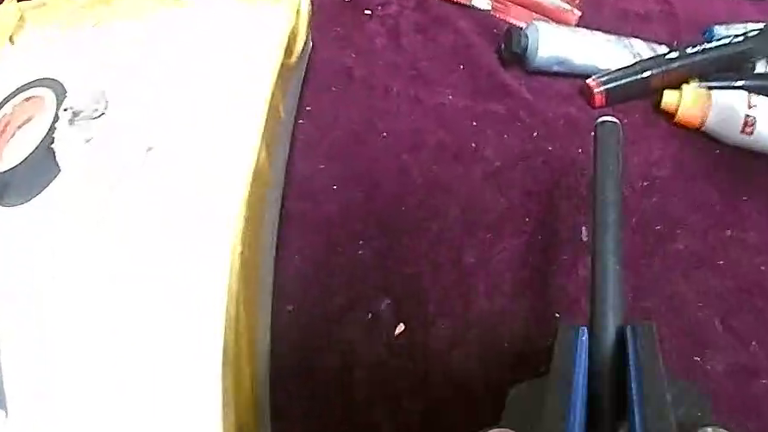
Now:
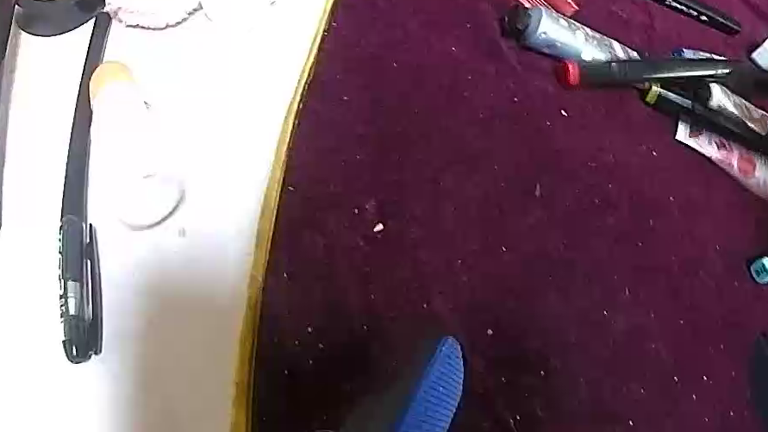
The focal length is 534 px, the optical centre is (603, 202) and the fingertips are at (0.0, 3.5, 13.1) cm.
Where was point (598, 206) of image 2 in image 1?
[660, 232]
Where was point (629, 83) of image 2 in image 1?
[665, 84]
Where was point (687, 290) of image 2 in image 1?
out of view
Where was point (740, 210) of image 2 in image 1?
out of view
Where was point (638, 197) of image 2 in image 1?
[705, 208]
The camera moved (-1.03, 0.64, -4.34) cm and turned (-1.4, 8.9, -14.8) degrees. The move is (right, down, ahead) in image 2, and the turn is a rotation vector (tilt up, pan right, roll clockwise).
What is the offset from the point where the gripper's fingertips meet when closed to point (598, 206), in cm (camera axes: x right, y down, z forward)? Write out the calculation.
Match in image 1: (660, 232)
Lens distortion: small
With the camera's turn undone = (660, 232) rotated by (1.4, -8.9, 14.8) degrees = (570, 222)
Disparity in x = 570 − 598 = -28 px
Pixels from centre = 570 − 603 = -33 px
Depth = (focal length × move right − pixels from centre × move ahead) ÷ disparity = (534 × (-1.03) − (-33) × (-4.34)) ÷ (-28) = (-550.02 − 143.22) ÷ (-28) = -693.24 ÷ (-28) = 24.8 cm
Right of the camera = (x − centre x) × depth ÷ focal length = (598 − 603) × 24.8 ÷ 534 = -0.2 cm
Down from the camera = (y − centre y) × depth ÷ focal length = (206 − 202) × 24.8 ÷ 534 = 0.2 cm
From the fingertips = (right, down, depth) − fingertips = (-0.2, 0.2, 24.8) − (0.0, 3.5, 13.1) = (-0.2, -3.3, 11.7) cm
Between the fingers? no
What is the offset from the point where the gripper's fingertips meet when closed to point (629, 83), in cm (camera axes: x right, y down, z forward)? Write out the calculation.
Match in image 1: (665, 84)
Lens distortion: too large to triangulate
Estimated depth ≈ 29.8 cm
Right of the camera ≈ 1.5 cm
Down from the camera ≈ -6.8 cm
From the fingertips = (right, down, depth) − fingertips = (1.5, -6.8, 29.8) − (0.0, 3.5, 13.1) = (1.5, -10.3, 16.7) cm
Between the fingers? no
